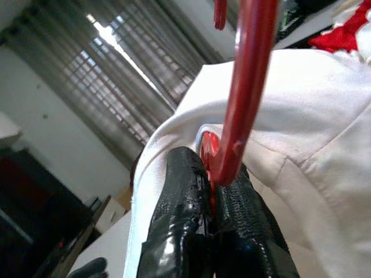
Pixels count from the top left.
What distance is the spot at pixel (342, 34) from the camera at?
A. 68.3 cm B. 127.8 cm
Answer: A
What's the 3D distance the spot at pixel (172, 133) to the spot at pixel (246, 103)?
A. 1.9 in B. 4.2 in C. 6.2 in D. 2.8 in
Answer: D
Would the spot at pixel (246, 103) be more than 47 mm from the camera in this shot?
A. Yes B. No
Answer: A
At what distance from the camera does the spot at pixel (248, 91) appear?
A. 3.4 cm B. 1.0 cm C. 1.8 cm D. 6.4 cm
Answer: D
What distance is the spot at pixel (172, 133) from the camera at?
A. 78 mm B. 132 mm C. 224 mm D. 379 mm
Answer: B
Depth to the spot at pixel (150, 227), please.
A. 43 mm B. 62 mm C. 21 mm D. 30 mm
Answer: B
